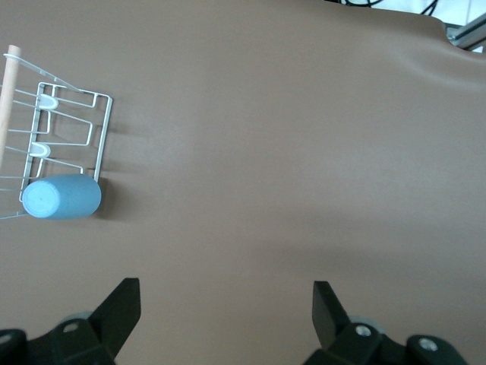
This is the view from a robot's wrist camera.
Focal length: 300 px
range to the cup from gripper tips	357 mm
